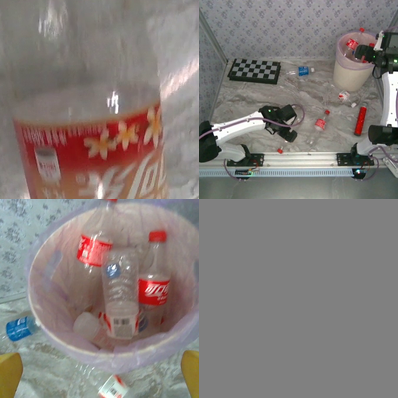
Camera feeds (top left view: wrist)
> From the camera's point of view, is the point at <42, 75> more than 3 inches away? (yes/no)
Yes.
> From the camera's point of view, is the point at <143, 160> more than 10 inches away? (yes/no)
No.
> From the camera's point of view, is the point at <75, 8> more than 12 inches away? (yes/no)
No.
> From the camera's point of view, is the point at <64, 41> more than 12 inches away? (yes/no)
No.
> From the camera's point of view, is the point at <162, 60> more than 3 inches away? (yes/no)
Yes.
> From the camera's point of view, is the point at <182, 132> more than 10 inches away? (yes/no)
No.
